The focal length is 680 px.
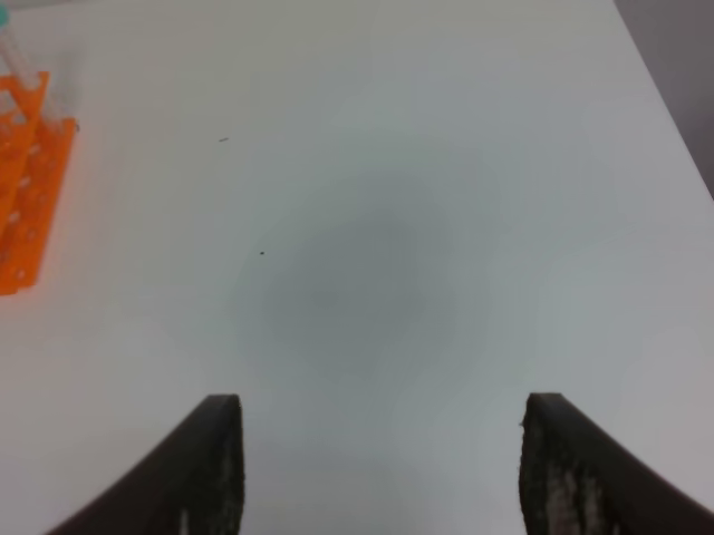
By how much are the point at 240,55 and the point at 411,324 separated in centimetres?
31.7

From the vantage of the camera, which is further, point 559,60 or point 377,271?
point 559,60

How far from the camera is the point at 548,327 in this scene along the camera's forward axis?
1.386 feet

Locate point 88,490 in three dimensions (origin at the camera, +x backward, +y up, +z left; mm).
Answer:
(-100, -32, 40)

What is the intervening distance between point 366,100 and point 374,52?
6.2 cm

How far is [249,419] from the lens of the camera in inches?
15.76

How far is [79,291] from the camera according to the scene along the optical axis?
0.465m

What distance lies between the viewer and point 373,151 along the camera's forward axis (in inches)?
20.61

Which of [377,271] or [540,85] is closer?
[377,271]

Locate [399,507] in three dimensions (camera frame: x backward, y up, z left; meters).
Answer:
(-0.365, -0.128, -0.021)

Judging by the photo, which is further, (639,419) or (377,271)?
(377,271)

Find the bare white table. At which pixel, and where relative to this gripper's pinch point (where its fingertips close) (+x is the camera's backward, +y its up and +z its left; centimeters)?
[389, 223], offset (-36.0, 6.2, -1.9)

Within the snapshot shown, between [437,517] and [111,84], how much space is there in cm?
45.4

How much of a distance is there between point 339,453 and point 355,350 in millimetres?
66

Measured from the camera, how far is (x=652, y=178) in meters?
0.488

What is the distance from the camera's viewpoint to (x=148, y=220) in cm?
49.9

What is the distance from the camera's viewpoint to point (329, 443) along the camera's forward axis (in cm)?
38.8

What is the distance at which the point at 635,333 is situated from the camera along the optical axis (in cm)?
41.6
